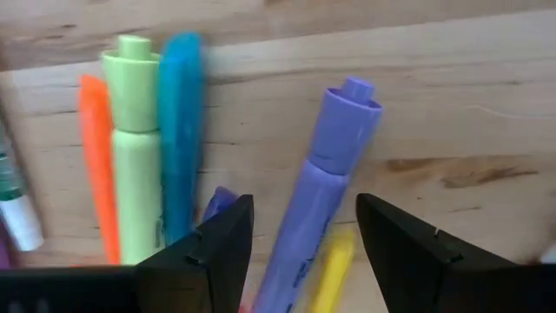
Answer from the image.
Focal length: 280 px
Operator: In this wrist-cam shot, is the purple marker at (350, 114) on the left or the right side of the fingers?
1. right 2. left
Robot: 1
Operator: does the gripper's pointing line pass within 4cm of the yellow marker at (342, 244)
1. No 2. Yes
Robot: 2
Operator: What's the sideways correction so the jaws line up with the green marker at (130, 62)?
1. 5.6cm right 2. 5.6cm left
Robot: 2
